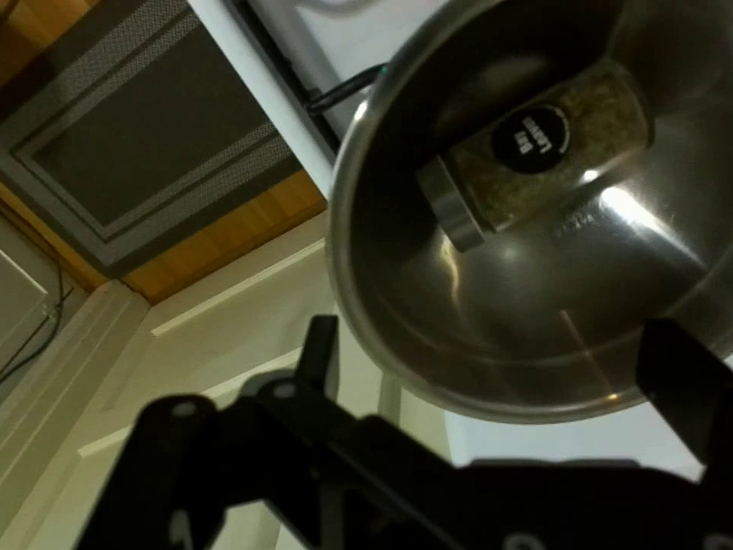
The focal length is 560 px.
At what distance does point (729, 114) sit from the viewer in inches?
7.78

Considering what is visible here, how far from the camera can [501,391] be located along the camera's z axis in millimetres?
214

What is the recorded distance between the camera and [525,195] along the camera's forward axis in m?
0.228

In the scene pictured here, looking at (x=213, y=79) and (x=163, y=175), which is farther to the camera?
(x=163, y=175)

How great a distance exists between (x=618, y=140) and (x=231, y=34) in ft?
0.612

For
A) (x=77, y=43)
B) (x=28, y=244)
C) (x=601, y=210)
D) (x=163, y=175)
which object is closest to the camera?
(x=601, y=210)

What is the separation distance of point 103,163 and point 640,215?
1485mm

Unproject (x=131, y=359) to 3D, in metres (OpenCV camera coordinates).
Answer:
(-0.614, 0.221, 1.484)

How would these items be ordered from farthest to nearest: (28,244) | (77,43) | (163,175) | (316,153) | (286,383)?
(28,244) > (163,175) > (77,43) > (316,153) > (286,383)

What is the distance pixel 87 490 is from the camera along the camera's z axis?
108.4cm

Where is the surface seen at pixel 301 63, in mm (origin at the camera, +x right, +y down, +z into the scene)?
(-34, -111, 294)

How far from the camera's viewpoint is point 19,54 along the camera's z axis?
1.313 m

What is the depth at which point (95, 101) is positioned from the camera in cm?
135.9

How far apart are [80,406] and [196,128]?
730 millimetres

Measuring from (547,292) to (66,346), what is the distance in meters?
1.494

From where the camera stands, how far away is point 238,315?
131.2 centimetres

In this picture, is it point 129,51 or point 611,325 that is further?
point 129,51

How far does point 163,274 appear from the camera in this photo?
1666mm

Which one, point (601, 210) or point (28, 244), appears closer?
point (601, 210)

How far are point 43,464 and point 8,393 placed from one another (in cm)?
27.7

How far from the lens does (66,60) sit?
1309 millimetres

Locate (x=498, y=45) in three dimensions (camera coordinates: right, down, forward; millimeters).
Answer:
(53, -91, 222)

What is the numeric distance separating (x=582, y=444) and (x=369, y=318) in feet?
0.629
